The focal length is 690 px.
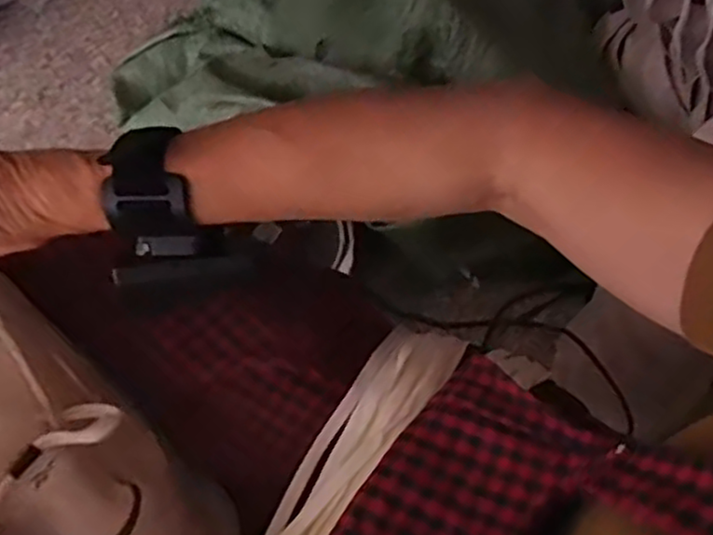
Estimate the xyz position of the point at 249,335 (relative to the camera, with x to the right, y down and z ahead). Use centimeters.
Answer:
(-5.9, 3.8, 42.1)

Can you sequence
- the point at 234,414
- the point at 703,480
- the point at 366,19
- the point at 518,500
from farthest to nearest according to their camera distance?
the point at 366,19
the point at 234,414
the point at 518,500
the point at 703,480

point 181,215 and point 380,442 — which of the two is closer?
point 181,215

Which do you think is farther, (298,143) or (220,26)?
(220,26)

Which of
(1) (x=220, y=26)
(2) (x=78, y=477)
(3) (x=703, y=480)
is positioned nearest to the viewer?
(3) (x=703, y=480)

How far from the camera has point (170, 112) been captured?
0.806 metres

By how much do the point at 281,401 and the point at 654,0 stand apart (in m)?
0.640

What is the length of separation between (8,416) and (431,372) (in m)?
0.216

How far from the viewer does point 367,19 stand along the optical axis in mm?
816

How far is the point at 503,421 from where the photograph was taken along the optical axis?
32.5 cm

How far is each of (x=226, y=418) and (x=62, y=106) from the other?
0.770m

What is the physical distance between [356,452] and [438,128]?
190 mm

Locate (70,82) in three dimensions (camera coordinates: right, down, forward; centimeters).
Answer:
(-40.3, -26.9, 106.0)

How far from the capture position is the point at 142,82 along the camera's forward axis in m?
0.974

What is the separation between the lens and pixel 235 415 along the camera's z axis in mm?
425

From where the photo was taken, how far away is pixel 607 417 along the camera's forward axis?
0.800 m

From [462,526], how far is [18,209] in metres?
0.239

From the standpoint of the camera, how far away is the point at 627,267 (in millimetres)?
272

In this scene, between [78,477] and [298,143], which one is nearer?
[298,143]

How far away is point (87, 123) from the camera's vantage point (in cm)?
103.4

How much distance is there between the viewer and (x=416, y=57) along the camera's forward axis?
2.460ft

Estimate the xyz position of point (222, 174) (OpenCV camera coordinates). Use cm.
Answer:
(-5.9, -4.3, 32.3)

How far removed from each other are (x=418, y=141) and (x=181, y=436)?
0.833 ft
